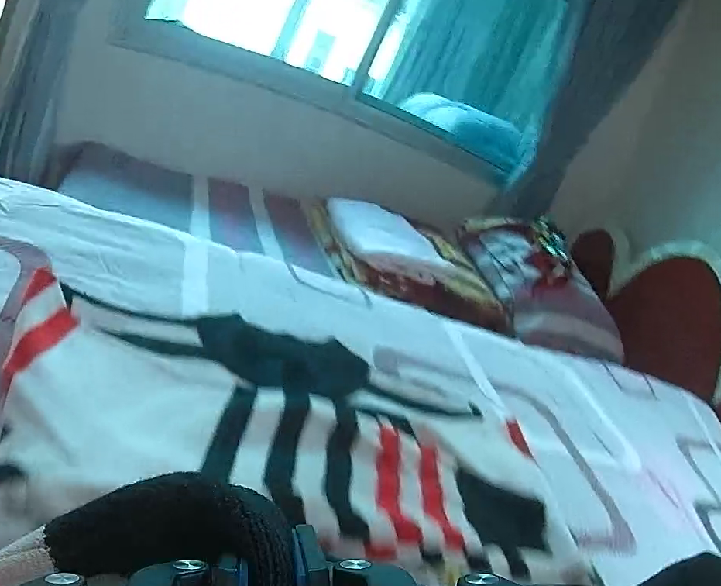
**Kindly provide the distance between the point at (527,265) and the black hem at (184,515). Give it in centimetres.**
185.4cm.

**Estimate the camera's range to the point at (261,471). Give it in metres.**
0.312m.

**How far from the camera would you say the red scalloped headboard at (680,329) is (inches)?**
71.9in.

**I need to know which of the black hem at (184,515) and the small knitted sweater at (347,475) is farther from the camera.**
The small knitted sweater.

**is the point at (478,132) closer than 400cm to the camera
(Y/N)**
Y.

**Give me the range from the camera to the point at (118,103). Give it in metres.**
1.758m.

